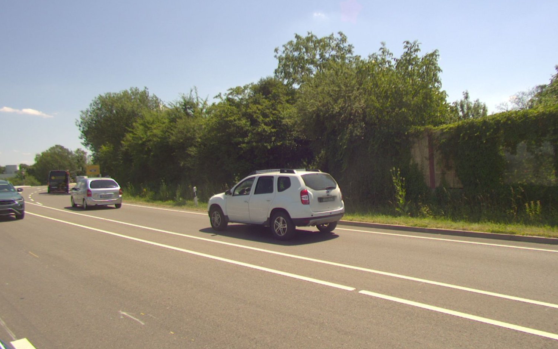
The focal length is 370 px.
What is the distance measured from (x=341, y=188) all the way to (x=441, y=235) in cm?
296

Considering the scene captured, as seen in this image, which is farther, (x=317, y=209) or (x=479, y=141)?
(x=479, y=141)

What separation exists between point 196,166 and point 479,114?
1790 cm

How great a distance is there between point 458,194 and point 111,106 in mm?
40297

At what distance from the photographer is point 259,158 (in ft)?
75.8

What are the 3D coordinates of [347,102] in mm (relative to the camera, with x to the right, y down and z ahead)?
(2989, -3026, 15909)

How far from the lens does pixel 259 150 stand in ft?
72.1

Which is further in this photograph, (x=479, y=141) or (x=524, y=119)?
(x=479, y=141)

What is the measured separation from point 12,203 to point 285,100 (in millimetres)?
16022

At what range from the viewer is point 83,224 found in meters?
12.8

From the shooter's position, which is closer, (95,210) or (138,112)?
(95,210)

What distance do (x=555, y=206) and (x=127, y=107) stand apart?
137 ft

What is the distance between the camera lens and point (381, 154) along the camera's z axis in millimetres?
13997

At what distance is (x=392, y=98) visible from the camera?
14.4 metres

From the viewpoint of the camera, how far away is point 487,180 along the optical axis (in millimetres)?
11207

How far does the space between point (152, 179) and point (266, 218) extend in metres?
31.1

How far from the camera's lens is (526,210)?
10093mm

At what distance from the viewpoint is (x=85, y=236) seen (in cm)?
994

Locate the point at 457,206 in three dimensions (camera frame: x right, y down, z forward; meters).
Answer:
(5.70, 0.99, 11.57)

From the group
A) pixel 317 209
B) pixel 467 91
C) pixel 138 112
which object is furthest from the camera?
pixel 138 112

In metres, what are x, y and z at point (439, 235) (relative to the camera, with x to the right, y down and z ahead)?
(3.82, 1.41, 8.66)

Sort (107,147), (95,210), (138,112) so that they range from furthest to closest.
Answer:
(107,147) → (138,112) → (95,210)

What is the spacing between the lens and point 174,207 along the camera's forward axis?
19534 mm
